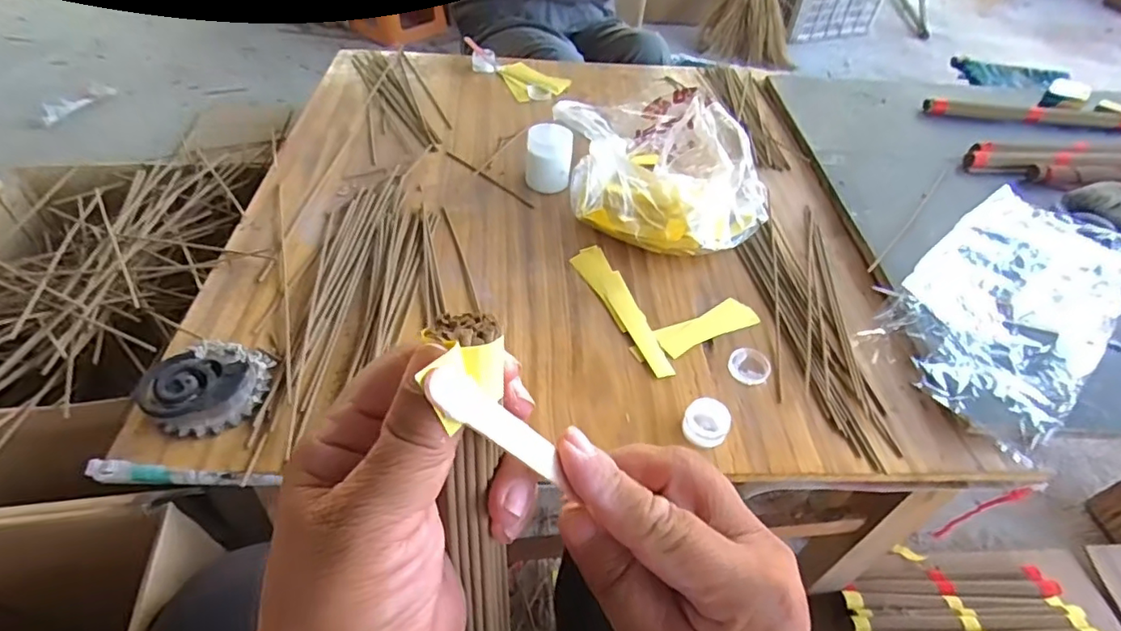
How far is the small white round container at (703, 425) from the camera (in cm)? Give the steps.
Endpoints: (706, 396), (706, 448)
True span ≈ 4.4 cm
Span in pixels = 448 - 396 = 52 px
Focal length ≈ 560 px
Distance = focal length * true span / span in pixels = 560 * 4.4 / 52 = 47.4 cm
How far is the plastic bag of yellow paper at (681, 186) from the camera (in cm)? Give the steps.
Endpoints: (570, 188), (767, 188)
True span ≈ 24.3 cm
Span in pixels = 767 - 570 = 197 px
Distance = focal length * true span / span in pixels = 560 * 24.3 / 197 = 69.1 cm
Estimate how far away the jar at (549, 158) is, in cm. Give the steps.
Endpoints: (551, 123), (547, 194)
True span ≈ 9.0 cm
Span in pixels = sqrt((551 - 547)^2 + (194 - 123)^2) = 71 px
Distance = focal length * true span / span in pixels = 560 * 9.0 / 71 = 71.0 cm
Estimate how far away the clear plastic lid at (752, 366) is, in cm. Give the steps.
Endpoints: (727, 366), (771, 366)
True span ≈ 4.3 cm
Span in pixels = 771 - 727 = 44 px
Distance = focal length * true span / span in pixels = 560 * 4.3 / 44 = 54.7 cm
